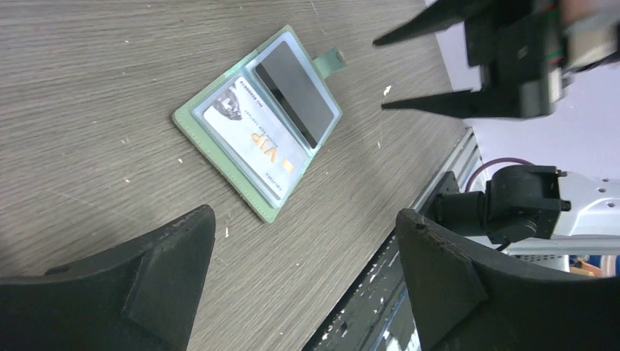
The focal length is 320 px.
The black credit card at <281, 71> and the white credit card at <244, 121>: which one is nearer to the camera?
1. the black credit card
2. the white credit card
2.
